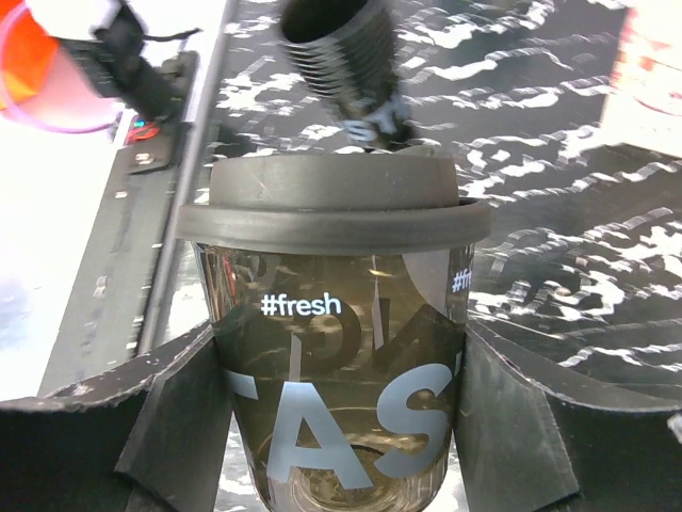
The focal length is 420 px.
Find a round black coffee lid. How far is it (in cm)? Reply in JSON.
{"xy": [379, 203], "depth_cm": 9.1}
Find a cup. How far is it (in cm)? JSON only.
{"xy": [335, 258], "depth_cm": 8.8}
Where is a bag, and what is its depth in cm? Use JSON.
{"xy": [32, 48], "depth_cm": 70.2}
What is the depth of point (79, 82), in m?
0.68
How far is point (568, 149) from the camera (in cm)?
34.4
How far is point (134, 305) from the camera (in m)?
0.45
